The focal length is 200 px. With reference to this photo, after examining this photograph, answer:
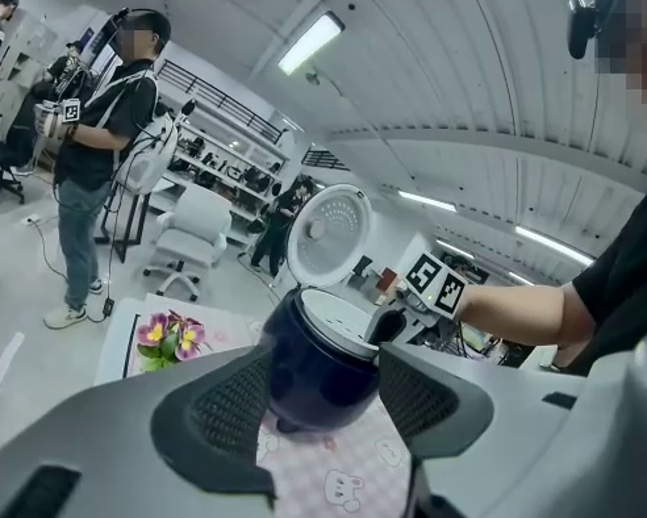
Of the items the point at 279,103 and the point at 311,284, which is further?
the point at 279,103

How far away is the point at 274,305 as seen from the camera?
7.700ft

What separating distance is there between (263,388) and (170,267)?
6.771ft

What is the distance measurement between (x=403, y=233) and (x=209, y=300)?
4303 mm

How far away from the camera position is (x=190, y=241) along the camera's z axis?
1.547 metres

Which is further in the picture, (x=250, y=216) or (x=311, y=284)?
(x=250, y=216)

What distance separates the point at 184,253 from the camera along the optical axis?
1.366 metres

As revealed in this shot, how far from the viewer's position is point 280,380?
30.2cm

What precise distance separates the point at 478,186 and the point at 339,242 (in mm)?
3301

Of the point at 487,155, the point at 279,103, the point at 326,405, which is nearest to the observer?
the point at 326,405

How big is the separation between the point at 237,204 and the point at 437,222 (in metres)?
4.490

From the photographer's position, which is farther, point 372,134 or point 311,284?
point 372,134

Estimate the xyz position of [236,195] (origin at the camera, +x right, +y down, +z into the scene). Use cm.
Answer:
(-153.4, -111.1, 322.8)

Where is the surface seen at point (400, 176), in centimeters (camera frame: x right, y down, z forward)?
(160.7, -170.8, 380.9)

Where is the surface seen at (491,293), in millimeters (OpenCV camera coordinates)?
(278, 60, 273)

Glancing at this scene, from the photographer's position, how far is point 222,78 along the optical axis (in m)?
2.811

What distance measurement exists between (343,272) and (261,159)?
3447 millimetres

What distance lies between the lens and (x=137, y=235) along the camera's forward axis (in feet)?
5.008

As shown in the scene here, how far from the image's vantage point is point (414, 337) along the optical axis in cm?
28.2

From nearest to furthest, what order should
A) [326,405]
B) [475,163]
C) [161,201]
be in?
[326,405], [475,163], [161,201]

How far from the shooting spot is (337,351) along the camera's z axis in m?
0.292

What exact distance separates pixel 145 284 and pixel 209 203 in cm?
91.1

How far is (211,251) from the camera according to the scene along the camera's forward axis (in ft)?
5.273
